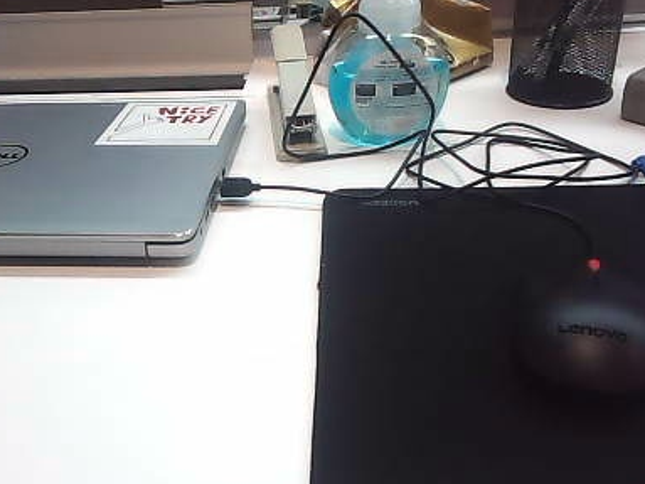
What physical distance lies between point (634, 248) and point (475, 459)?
185 mm

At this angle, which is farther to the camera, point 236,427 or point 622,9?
point 622,9

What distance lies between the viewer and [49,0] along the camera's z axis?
772mm

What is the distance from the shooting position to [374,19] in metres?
0.536

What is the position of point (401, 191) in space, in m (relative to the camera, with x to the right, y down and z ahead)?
(0.050, -0.032, 0.496)

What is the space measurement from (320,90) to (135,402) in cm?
37.3

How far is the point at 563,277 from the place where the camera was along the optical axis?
14.15 inches

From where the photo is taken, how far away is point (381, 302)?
38.8 cm

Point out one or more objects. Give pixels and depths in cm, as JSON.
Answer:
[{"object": "mouse", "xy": [595, 331], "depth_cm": 32.0}]

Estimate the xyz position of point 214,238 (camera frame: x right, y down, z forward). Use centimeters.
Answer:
(-6.4, -0.2, 45.3)

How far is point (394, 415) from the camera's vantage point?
0.317m

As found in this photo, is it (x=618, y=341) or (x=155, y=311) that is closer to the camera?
(x=618, y=341)

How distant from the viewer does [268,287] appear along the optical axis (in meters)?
0.407

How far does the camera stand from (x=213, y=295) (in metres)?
0.401

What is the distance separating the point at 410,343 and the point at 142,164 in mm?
235

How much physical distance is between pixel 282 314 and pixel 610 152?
286 mm

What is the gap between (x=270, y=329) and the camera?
37.5 centimetres

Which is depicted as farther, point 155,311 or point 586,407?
point 155,311
